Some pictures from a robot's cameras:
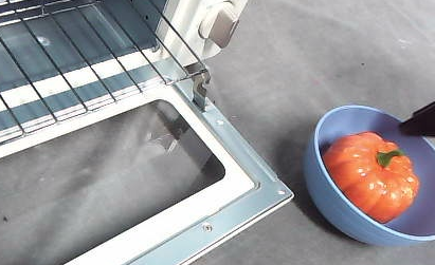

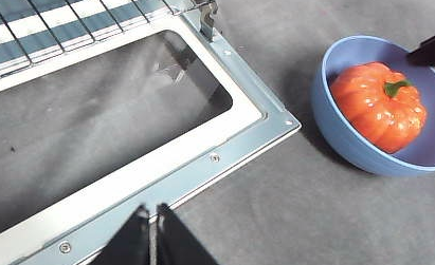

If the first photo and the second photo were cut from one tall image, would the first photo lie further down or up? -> Up.
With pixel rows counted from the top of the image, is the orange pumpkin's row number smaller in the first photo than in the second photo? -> No.
